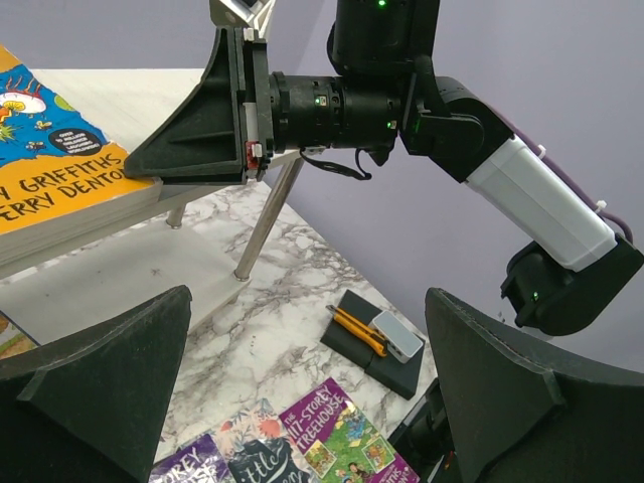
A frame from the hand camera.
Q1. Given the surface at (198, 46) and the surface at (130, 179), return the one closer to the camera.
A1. surface at (130, 179)

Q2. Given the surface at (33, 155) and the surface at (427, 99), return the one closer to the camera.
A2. surface at (33, 155)

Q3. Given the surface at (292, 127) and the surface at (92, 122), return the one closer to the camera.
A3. surface at (292, 127)

